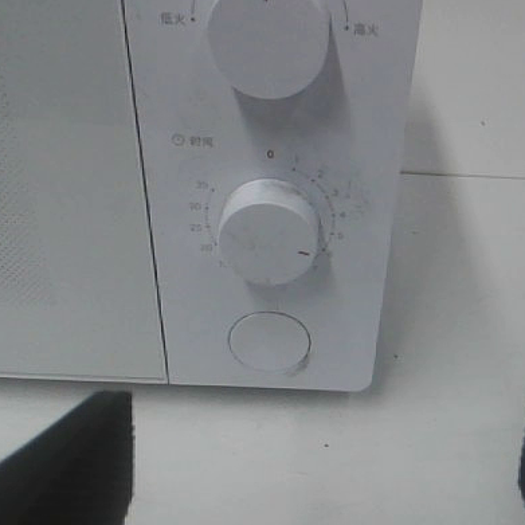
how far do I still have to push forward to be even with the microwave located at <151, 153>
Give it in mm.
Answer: 138
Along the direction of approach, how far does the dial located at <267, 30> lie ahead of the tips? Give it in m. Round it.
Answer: 0.11
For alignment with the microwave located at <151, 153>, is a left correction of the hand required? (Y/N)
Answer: Y.
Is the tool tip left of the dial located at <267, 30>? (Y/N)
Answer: N.
